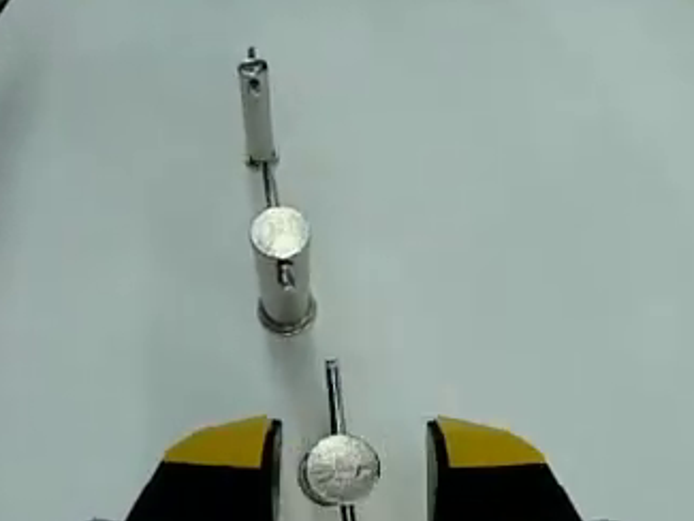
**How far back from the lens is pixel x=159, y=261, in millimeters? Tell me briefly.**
209 mm, roughly.

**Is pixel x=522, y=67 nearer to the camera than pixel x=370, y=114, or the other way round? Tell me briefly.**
It's pixel x=370, y=114.

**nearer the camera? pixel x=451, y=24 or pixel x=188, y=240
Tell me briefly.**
Closer: pixel x=188, y=240

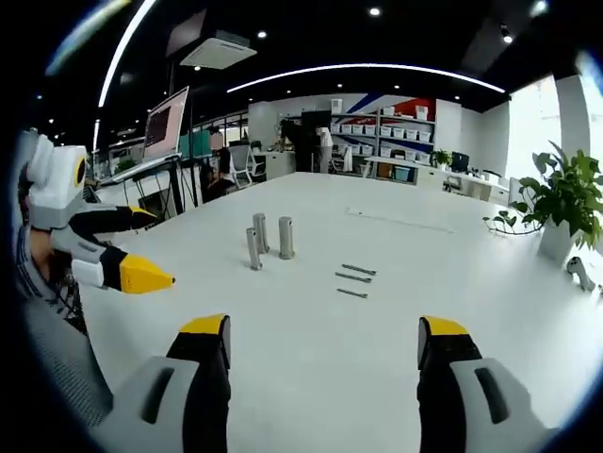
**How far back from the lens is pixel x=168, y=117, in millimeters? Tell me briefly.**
488 mm, roughly.

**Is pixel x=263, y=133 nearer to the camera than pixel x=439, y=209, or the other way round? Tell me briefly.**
It's pixel x=439, y=209.

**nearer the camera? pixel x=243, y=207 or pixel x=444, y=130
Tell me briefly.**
Closer: pixel x=243, y=207

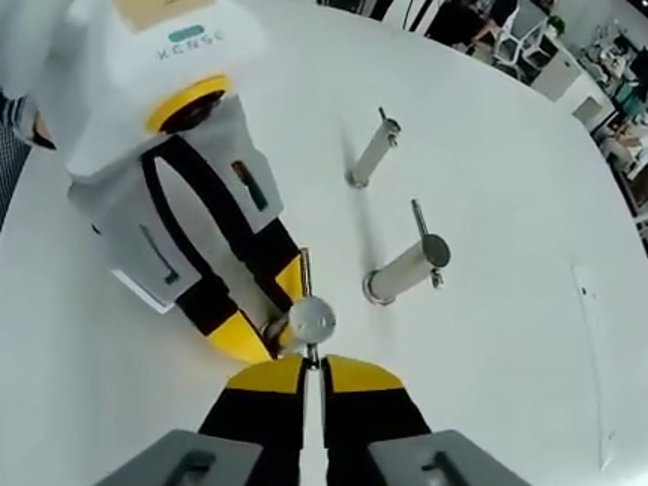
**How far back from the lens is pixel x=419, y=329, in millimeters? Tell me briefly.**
211 mm, roughly.

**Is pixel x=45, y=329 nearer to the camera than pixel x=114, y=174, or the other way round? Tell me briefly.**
It's pixel x=114, y=174.

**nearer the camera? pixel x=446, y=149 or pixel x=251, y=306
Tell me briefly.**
Closer: pixel x=251, y=306

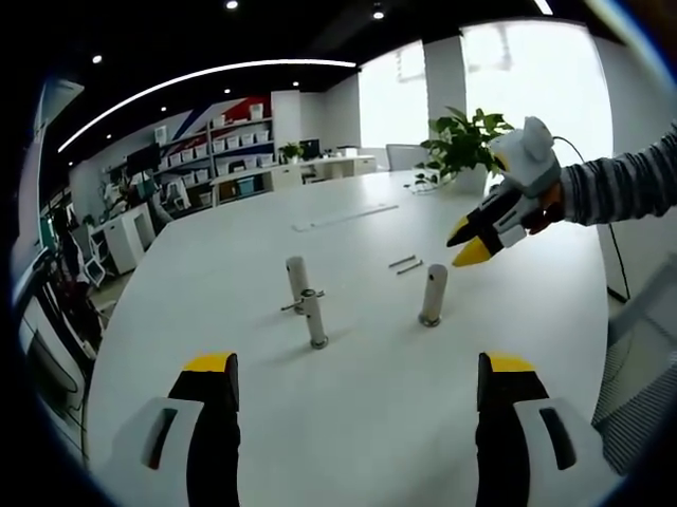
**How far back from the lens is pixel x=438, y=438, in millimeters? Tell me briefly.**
113 mm, roughly.

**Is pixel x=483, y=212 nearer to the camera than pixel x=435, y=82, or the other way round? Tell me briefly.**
It's pixel x=483, y=212.

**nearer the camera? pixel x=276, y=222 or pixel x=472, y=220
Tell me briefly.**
Closer: pixel x=472, y=220

